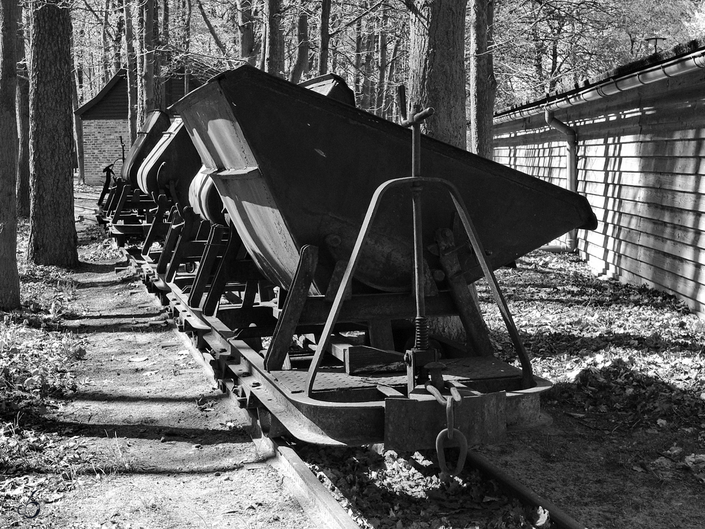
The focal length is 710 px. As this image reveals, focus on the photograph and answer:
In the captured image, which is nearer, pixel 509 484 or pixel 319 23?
pixel 509 484

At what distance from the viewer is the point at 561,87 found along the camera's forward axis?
38.7ft

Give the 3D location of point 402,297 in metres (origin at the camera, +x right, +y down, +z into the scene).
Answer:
(0.31, 0.20, 4.44)

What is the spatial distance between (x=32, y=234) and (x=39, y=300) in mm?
2721

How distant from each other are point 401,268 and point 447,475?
1253 mm

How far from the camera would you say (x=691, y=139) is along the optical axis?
27.4 ft

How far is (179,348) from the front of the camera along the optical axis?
294 inches

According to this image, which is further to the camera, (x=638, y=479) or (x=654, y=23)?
(x=654, y=23)

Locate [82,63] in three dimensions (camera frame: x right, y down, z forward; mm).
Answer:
(-15306, -11376, 40406)

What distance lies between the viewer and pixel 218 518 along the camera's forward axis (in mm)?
3740

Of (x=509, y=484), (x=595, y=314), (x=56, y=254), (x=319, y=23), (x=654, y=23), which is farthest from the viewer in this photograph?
(x=654, y=23)

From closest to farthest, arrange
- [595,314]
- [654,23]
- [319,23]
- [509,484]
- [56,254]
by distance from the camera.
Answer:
[509,484] < [595,314] < [56,254] < [319,23] < [654,23]

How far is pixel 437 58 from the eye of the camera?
6.46 metres

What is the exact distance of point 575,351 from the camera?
6742 millimetres

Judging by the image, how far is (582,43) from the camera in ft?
67.7

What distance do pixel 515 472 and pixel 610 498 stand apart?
596 millimetres

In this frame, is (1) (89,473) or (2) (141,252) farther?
(2) (141,252)

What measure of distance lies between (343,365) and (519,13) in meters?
16.4

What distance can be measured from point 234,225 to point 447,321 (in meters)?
2.18

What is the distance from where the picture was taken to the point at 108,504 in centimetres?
387

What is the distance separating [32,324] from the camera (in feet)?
26.4

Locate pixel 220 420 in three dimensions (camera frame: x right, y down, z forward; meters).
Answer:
(-0.99, 1.16, 5.30)

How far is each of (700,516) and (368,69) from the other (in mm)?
26834
